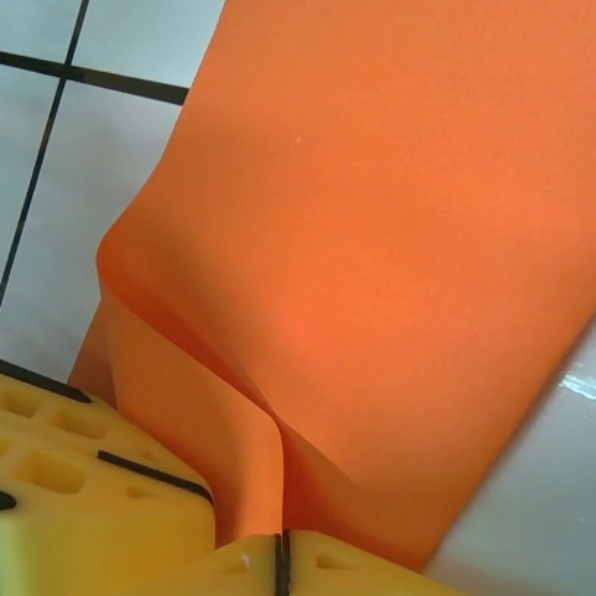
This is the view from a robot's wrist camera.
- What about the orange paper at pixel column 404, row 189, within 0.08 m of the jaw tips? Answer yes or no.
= Yes.
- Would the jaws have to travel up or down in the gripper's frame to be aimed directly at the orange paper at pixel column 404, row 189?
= Up.
